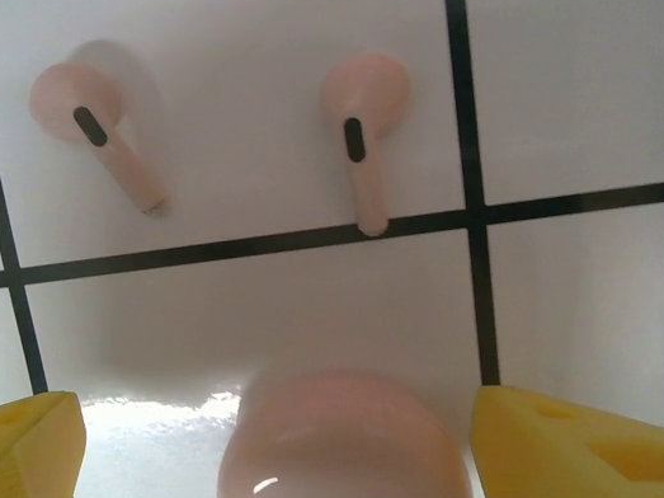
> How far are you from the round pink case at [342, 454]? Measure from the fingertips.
Close to 25 mm.
